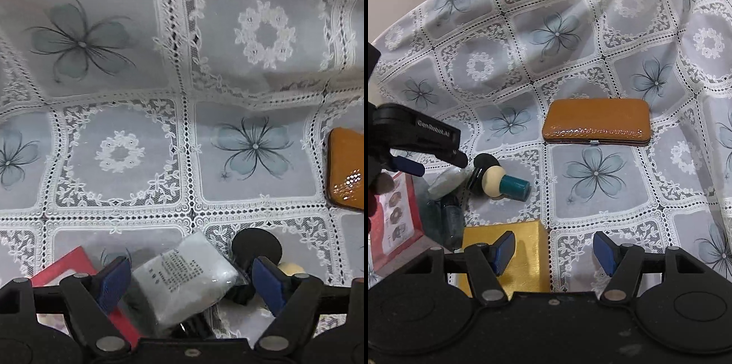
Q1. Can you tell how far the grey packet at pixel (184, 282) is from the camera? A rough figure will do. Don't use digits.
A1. Sixteen centimetres

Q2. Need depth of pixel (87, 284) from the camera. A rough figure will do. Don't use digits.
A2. Ten centimetres

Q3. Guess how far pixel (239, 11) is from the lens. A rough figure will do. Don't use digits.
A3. Fifteen centimetres

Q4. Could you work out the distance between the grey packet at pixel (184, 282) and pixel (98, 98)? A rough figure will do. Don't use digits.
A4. Sixteen centimetres

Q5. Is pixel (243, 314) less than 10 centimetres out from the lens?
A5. No

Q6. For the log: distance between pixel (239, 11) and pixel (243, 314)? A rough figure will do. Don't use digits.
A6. Twenty-one centimetres

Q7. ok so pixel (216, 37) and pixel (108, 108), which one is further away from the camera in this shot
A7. Pixel (108, 108)

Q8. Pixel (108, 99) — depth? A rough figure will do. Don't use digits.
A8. Twenty-two centimetres

